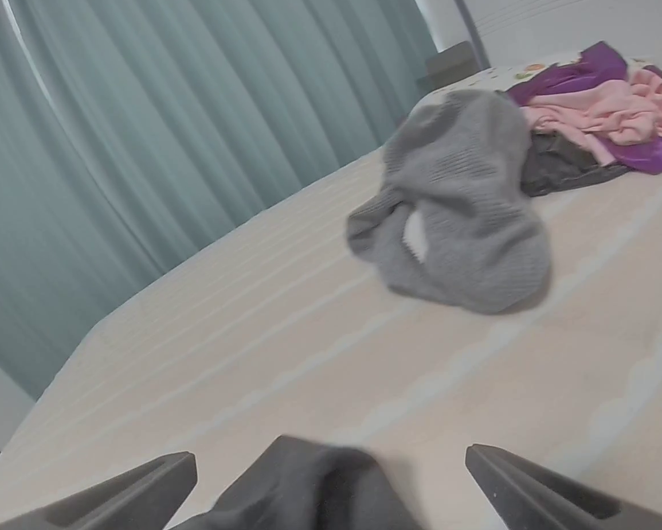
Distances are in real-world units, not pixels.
Euclidean distance point column 244, row 184 to point column 193, row 222: 30.4 cm
point column 265, row 236 depth (from camera): 69.2 cm
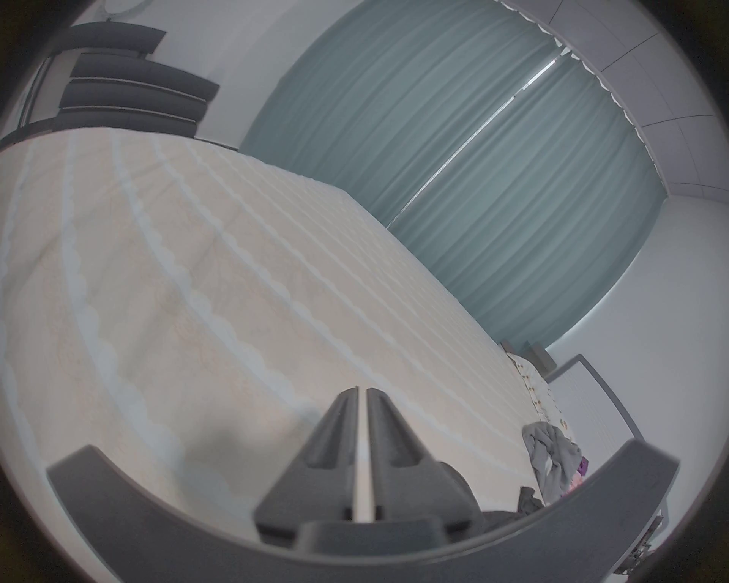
Euclidean distance point column 481, row 156 to point column 200, row 344: 158.5 cm
point column 493, row 321 depth (from camera): 136.3 cm
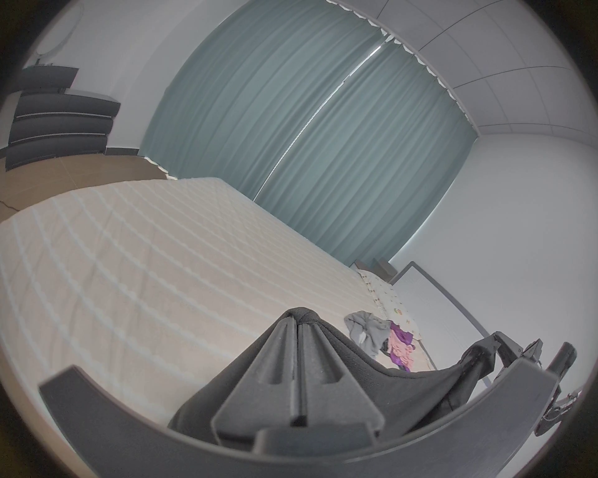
Euclidean distance point column 179, row 353 to point column 384, row 129: 201.4 cm
point column 177, row 118 depth (from camera): 122.5 cm
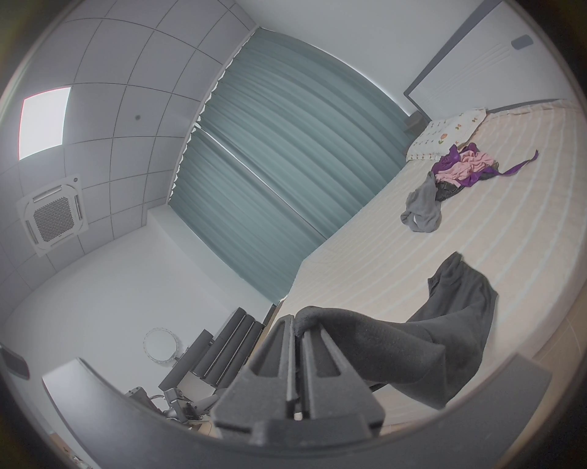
Euclidean distance point column 151, row 264 to point column 322, row 118: 329.4 cm
point column 322, row 118 depth (from camera): 147.1 cm
